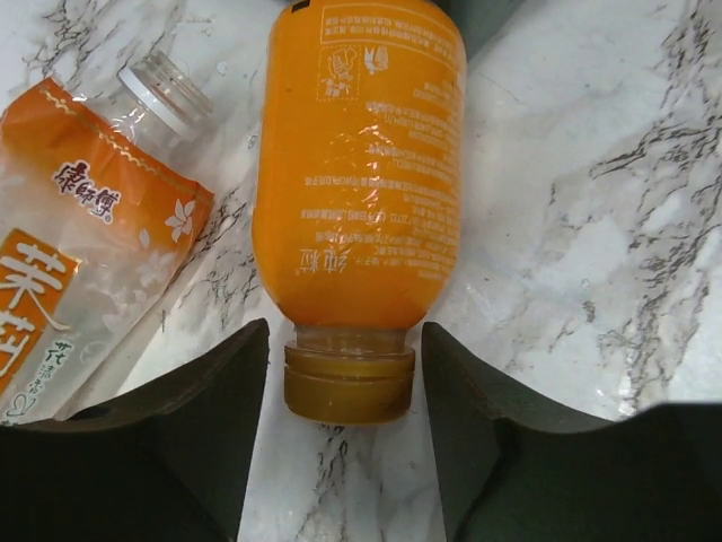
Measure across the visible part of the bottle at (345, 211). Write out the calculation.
Actual size ~ 5.9 cm
Edge pixels: (256, 208), (460, 215)
Size in pixels = sqrt((460 - 256)**2 + (215 - 208)**2) = 204 px
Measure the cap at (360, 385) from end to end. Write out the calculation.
Actual size ~ 3.7 cm
Edge pixels: (284, 385), (412, 386)
Size in pixels = sqrt((412 - 284)**2 + (386 - 385)**2) = 128 px
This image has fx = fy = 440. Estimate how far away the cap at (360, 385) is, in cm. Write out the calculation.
Distance = focal length * actual size / size in pixels = 440 * 3.7 / 128 = 12.7 cm
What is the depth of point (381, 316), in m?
0.119
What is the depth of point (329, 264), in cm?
11.2
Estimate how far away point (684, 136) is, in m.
0.158
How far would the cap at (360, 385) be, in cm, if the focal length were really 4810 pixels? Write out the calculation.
Distance = focal length * actual size / size in pixels = 4810 * 3.7 / 128 = 139.0 cm
